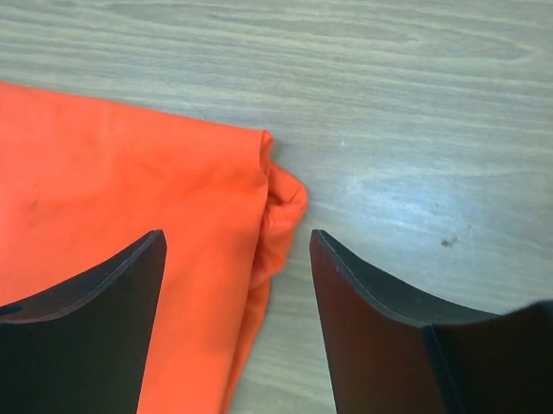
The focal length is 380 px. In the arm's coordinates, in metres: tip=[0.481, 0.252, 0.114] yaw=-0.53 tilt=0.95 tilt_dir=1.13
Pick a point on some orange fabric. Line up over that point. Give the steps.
Orange fabric: pixel (59, 178)
Where the gripper would land: (255, 232)
Error right in the picture ≈ -0.125 m
Error up in the picture ≈ 0.035 m
Picture right, in the arm's axes = (cos(yaw), sin(yaw)) = (cos(-0.53), sin(-0.53)) = (0.863, -0.506)
Picture up, in the arm's axes = (-sin(yaw), cos(yaw)) = (0.506, 0.863)
Move = error right × picture right + error up × picture up = -0.125 × (0.863, -0.506) + 0.035 × (0.506, 0.863) = (-0.090, 0.093) m
New position = tip + move = (0.481, 0.252) + (-0.090, 0.093) = (0.391, 0.345) m
Length of the move = √((-0.090)² + 0.093²) = 0.129 m
Lined up to begin with (within 0.02 m)? 0.129 ≥ 0.02, so no
